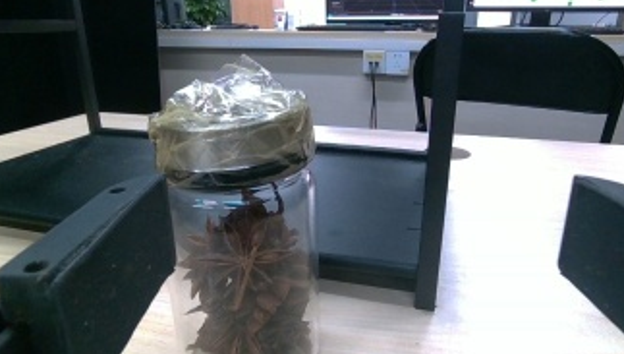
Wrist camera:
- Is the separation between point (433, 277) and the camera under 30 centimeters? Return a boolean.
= True
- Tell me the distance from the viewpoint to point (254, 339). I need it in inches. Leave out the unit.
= 6.6
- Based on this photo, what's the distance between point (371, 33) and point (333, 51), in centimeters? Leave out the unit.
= 17.0
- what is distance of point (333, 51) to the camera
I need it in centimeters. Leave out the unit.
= 170.4
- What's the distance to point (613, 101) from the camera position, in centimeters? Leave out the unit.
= 91.9
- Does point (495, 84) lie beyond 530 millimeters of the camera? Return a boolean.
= True
